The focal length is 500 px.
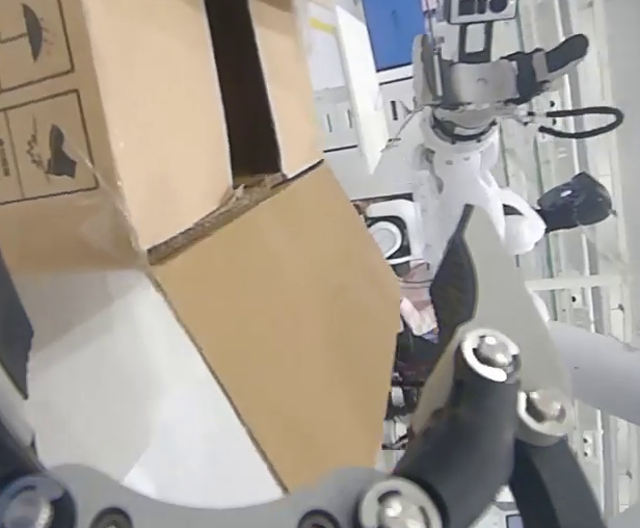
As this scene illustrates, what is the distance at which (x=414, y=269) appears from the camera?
2.300 metres

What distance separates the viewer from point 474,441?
8.2 centimetres

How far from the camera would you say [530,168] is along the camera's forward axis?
6.706 metres

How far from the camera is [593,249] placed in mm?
6677

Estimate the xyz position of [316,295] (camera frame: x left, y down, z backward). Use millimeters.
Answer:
(2, 16, -271)

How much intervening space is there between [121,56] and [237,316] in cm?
10.6

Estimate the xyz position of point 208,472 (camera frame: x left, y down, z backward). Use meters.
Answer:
(0.112, 0.210, -0.521)

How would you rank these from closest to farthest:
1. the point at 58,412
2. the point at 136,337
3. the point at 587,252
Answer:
1. the point at 58,412
2. the point at 136,337
3. the point at 587,252

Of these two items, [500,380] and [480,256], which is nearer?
[500,380]

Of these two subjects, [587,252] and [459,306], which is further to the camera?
[587,252]

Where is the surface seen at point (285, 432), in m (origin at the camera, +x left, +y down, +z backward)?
(0.013, 0.059, -0.187)

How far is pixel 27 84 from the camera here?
151mm

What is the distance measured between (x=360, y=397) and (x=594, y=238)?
7.138 meters

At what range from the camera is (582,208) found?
6.783 feet

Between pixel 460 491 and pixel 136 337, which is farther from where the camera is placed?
pixel 136 337

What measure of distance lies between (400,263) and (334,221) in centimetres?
192.4

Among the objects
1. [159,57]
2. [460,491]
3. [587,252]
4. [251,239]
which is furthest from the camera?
[587,252]

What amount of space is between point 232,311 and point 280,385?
3.3 cm

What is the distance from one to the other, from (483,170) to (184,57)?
18.84 inches

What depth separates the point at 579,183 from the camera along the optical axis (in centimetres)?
208.2

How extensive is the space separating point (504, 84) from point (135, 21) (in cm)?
38.5

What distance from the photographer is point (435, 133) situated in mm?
556

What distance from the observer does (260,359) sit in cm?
19.6
